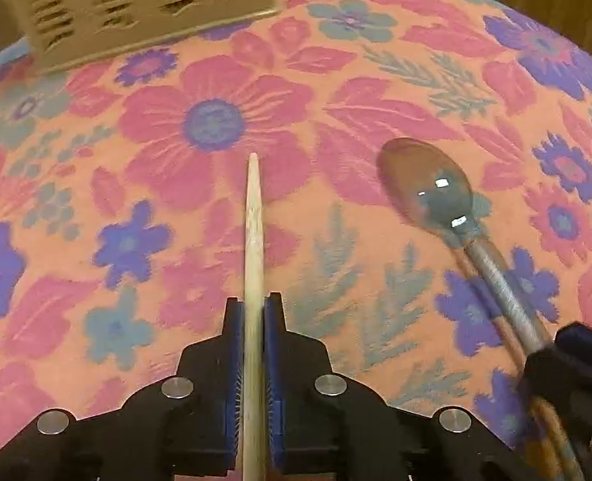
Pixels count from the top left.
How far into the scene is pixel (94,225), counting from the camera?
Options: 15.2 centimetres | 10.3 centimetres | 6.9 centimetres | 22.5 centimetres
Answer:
15.2 centimetres
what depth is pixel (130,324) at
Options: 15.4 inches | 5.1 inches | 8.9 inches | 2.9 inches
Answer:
5.1 inches
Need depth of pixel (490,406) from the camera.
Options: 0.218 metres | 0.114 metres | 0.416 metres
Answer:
0.114 metres
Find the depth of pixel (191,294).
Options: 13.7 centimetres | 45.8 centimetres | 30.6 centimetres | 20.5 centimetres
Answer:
13.7 centimetres
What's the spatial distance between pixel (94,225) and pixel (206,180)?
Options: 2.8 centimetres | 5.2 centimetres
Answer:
5.2 centimetres
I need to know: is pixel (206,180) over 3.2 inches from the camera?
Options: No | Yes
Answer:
Yes
